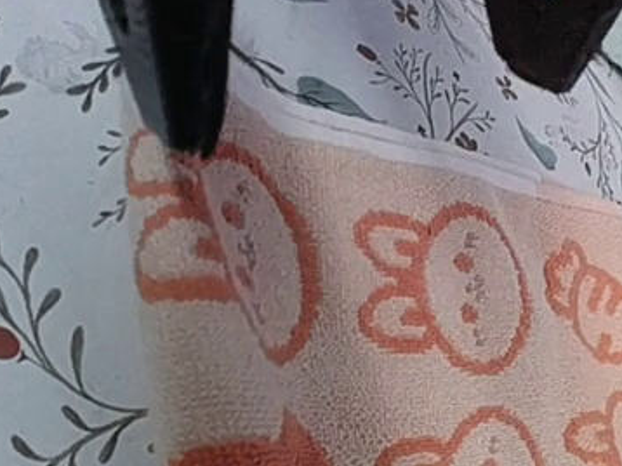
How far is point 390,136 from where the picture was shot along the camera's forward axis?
0.611 feet

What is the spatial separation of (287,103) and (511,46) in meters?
0.081

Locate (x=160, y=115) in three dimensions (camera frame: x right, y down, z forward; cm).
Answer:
(-1.6, -1.3, 6.3)

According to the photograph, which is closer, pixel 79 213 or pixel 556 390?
pixel 79 213

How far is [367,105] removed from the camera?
18.9 centimetres

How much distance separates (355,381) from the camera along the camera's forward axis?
0.453 ft

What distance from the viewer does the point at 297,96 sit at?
0.572 feet

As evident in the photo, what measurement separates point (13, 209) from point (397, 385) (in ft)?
0.332

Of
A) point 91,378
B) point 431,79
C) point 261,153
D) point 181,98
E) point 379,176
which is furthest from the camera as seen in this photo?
point 431,79

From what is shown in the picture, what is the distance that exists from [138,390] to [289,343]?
0.035m

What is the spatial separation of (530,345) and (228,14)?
15.1 cm

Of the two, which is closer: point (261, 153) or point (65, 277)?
point (65, 277)

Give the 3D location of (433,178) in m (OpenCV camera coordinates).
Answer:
(0.038, -0.017, 0.180)

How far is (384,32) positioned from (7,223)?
0.147 meters

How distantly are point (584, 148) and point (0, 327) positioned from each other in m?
0.254

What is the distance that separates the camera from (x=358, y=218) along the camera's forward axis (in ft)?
0.518

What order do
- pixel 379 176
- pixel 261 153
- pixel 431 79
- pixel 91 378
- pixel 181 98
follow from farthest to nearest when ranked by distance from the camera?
1. pixel 431 79
2. pixel 379 176
3. pixel 261 153
4. pixel 91 378
5. pixel 181 98

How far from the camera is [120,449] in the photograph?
0.116m

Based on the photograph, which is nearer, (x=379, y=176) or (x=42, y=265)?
(x=42, y=265)

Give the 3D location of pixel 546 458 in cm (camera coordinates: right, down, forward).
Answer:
(7.3, 6.6, 16.2)

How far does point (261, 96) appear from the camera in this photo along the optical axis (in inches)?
6.47

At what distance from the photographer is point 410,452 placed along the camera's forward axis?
13.9 cm

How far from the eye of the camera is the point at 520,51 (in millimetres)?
101
